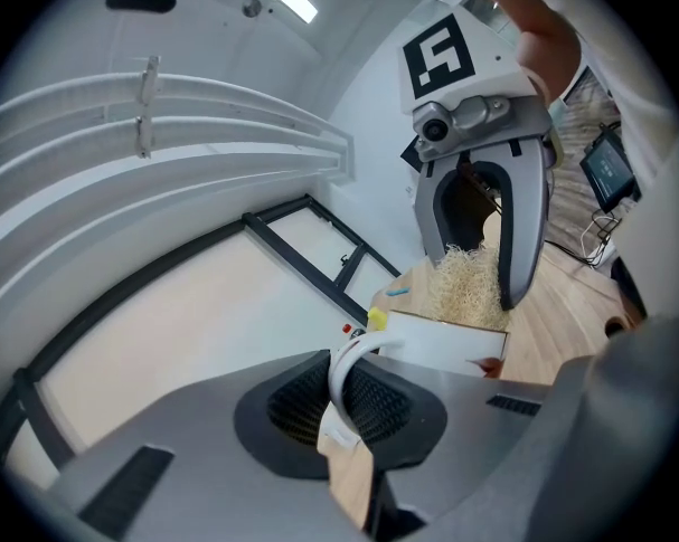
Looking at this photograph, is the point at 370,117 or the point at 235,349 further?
the point at 370,117

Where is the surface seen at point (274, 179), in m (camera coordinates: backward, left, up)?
(-1.133, 0.482, 0.691)

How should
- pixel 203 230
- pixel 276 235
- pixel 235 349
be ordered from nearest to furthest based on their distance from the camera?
pixel 235 349
pixel 203 230
pixel 276 235

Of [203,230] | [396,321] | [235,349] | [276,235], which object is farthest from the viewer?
[276,235]

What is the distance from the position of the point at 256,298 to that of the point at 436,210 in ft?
3.213

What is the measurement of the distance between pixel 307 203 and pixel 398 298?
57.35 inches

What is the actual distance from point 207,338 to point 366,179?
247.2 cm

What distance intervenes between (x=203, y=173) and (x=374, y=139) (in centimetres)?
219.5

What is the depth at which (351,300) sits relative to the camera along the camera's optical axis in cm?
119.4

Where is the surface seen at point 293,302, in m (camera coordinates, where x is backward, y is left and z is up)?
(-1.029, 0.285, -0.197)

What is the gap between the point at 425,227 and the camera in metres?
0.136

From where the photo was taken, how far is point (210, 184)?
737 millimetres

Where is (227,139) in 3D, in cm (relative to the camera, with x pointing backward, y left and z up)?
(-72.7, 64.5, 77.6)

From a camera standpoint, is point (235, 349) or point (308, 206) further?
point (308, 206)

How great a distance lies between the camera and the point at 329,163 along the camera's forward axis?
206.1cm

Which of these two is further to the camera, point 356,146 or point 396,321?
point 356,146

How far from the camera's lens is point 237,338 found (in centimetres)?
72.4

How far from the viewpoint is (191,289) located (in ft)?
2.333

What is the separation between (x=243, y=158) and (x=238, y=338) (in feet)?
3.773

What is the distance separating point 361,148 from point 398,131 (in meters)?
0.560

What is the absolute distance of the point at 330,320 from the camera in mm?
1101

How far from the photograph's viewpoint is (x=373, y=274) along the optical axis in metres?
1.583

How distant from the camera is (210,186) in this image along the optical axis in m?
0.736
